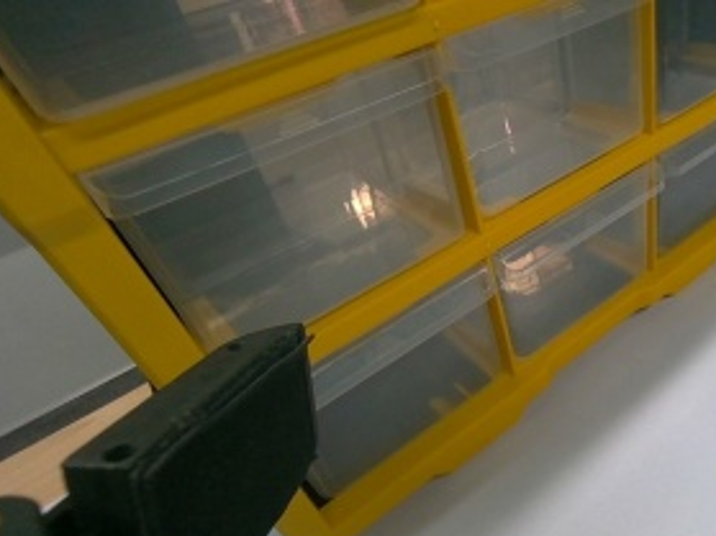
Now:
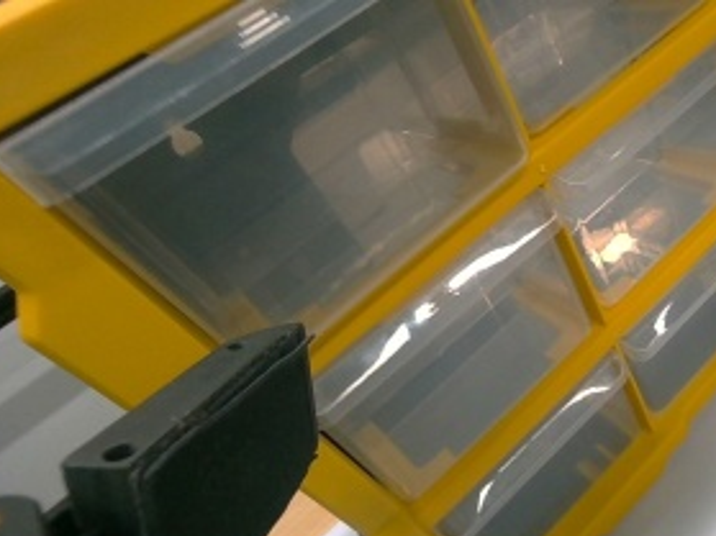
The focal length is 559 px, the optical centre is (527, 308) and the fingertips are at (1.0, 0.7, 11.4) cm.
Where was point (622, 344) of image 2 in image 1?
[494, 260]
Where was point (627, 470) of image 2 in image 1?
[479, 409]
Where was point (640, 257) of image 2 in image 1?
[528, 184]
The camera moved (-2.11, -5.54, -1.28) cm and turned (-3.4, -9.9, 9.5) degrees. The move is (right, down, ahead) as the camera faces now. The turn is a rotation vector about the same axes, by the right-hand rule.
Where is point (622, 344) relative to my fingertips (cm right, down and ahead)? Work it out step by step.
Match in image 1: (494, 260)
Lens distortion: small
Without the rotation = (494, 260) rotated by (3.4, 9.9, -9.5) degrees = (580, 224)
Disparity in y = 224 - 344 = -120 px
Pixels from centre = 224 - 308 = -84 px
Depth = (focal length * move down - pixels from centre * move ahead) / disparity = (559 * (-5.54) - (-84) * (-1.28)) / (-120) = (-3096.86 - 107.52) / (-120) = -3204.38 / (-120) = 26.7 cm
Right of the camera = (x - centre x) * depth / focal length = (622 - 527) * 26.7 / 559 = 4.5 cm
Down from the camera = (y - centre y) * depth / focal length = (344 - 308) * 26.7 / 559 = 1.7 cm
Offset = (right, down, depth) - fingertips = (4.5, 1.7, 26.7) - (1.0, 0.7, 11.4) = (3.5, 1.0, 15.3) cm
Between the fingers? no
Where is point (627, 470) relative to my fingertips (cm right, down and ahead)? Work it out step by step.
Match in image 1: (479, 409)
Lens distortion: small
Without the rotation = (479, 409) rotated by (3.4, 9.9, -9.5) degrees = (590, 374)
Disparity in y = 374 - 470 = -96 px
Pixels from centre = 374 - 308 = 66 px
Depth = (focal length * move down - pixels from centre * move ahead) / disparity = (559 * (-5.54) - 66 * (-1.28)) / (-96) = (-3096.86 - (-84.48)) / (-96) = -3012.38 / (-96) = 31.4 cm
Right of the camera = (x - centre x) * depth / focal length = (627 - 527) * 31.4 / 559 = 5.6 cm
Down from the camera = (y - centre y) * depth / focal length = (470 - 308) * 31.4 / 559 = 9.1 cm
Offset = (right, down, depth) - fingertips = (5.6, 9.1, 31.4) - (1.0, 0.7, 11.4) = (4.6, 8.4, 20.0) cm
Between the fingers? no
